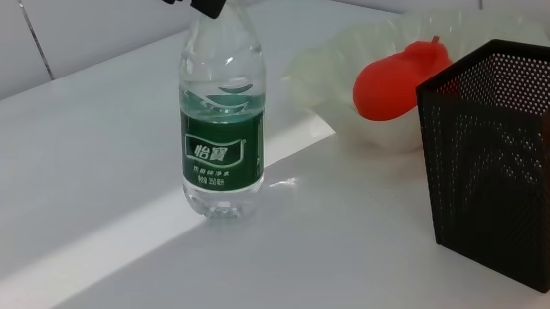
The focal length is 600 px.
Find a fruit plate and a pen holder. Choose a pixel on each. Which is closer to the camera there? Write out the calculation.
Fruit plate: at (323, 74), depth ≈ 57.3 cm
Pen holder: at (485, 110), depth ≈ 29.7 cm
Compare the depths: 29.7 < 57.3
Closer to the camera: pen holder
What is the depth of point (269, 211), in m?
0.448
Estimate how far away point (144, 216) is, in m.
0.484
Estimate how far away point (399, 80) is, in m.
0.470
